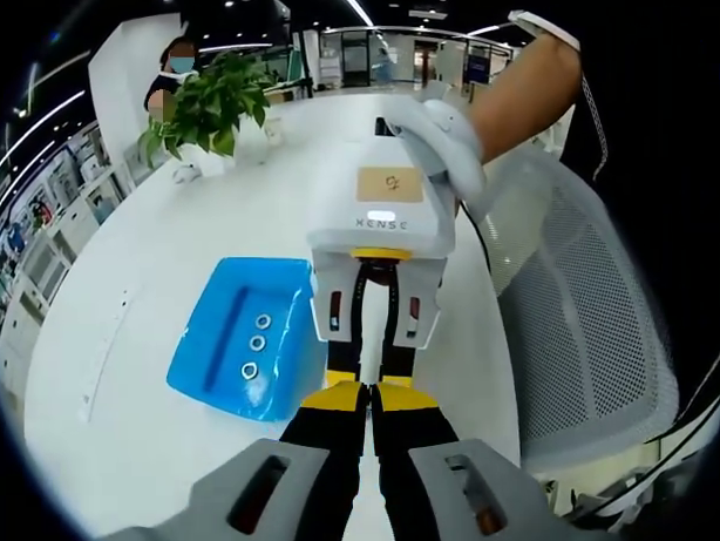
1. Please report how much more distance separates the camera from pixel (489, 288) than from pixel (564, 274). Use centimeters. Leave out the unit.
6.5
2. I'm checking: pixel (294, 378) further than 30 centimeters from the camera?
no
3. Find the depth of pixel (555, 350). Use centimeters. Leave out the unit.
19.6
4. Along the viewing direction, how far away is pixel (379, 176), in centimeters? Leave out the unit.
9.1
